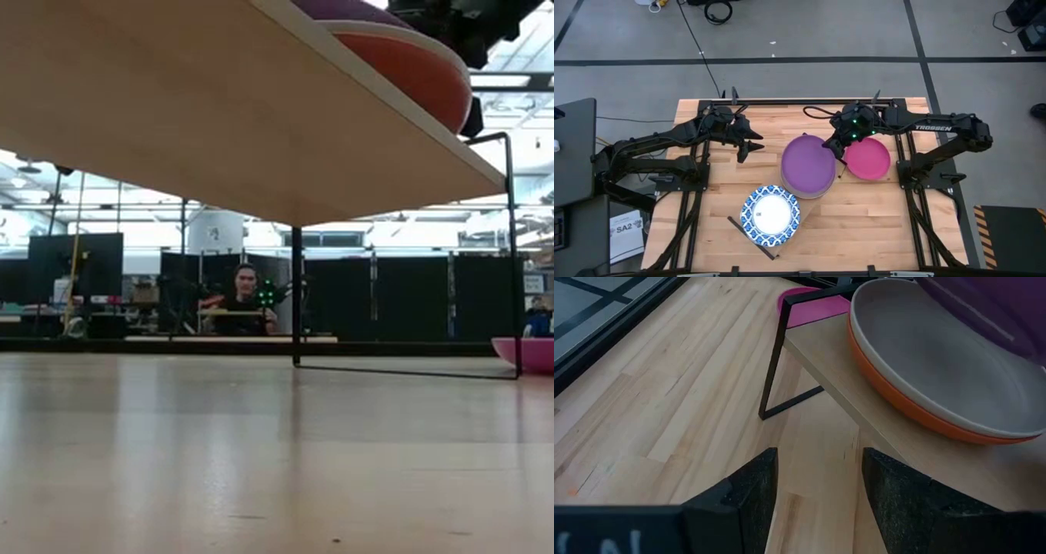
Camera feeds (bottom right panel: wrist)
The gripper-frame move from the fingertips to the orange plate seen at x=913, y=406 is 6.9 cm right, 0.3 cm up and 7.3 cm forward.
